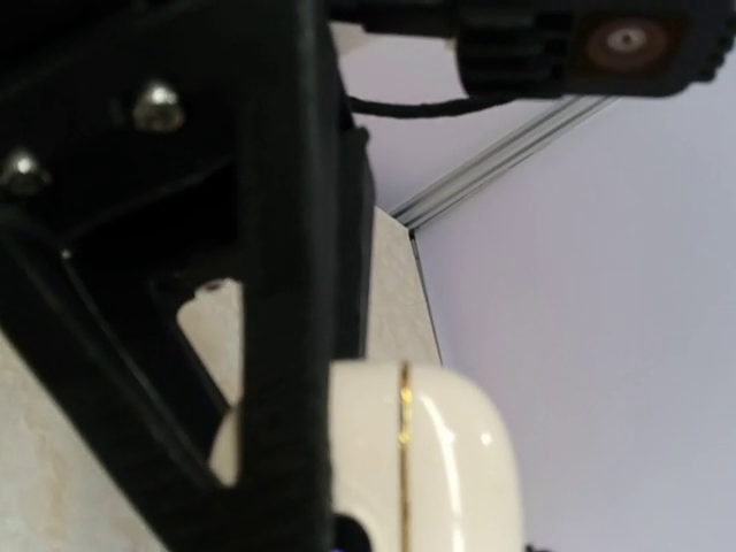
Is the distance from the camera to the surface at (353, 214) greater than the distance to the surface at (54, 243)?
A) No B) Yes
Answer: B
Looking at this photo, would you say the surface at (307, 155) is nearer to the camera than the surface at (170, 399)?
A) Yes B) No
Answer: A
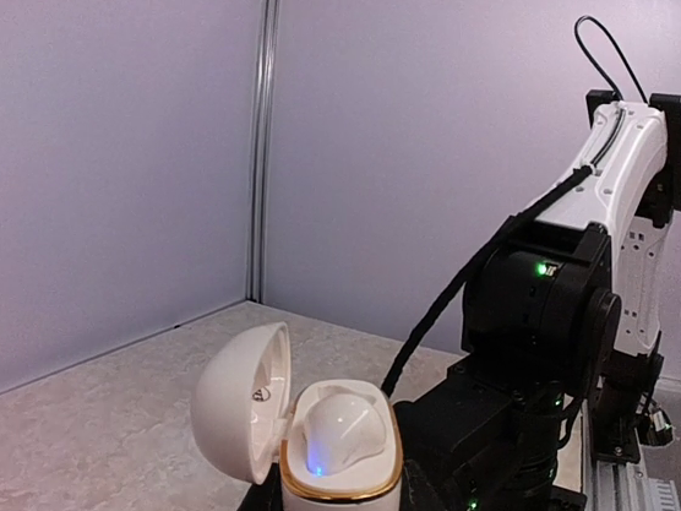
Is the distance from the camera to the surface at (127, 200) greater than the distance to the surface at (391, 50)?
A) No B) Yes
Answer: A
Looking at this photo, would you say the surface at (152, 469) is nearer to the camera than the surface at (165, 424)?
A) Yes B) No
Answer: A
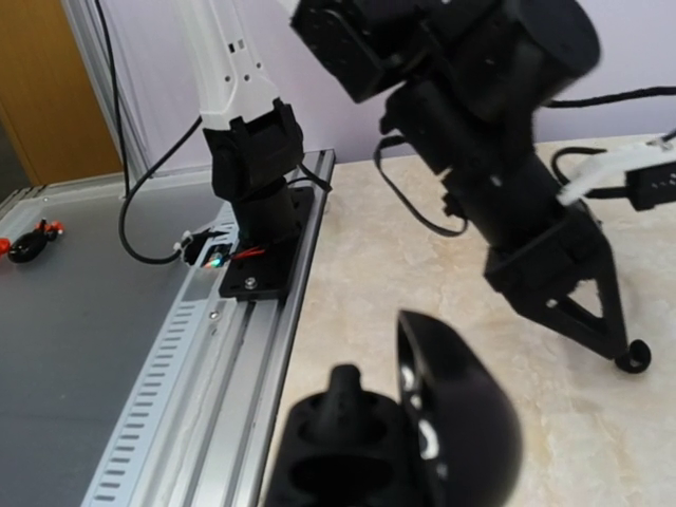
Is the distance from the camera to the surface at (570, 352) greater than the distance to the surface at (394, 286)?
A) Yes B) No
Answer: B
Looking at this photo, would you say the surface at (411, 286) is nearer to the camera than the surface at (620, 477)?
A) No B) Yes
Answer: A
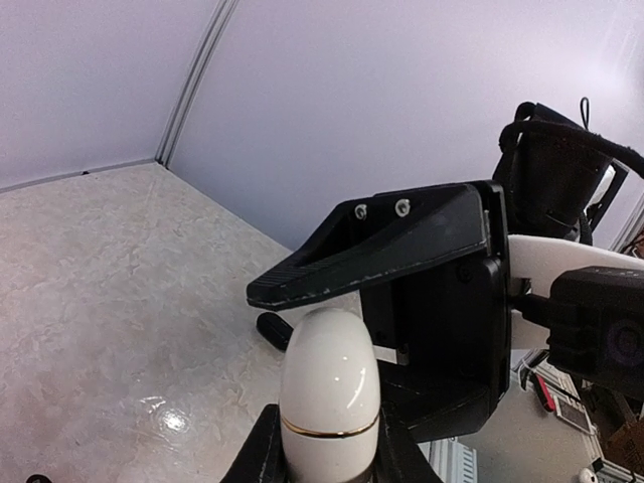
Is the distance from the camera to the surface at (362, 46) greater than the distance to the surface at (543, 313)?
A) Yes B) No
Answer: A
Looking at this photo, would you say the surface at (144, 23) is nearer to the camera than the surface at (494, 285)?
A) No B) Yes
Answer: A
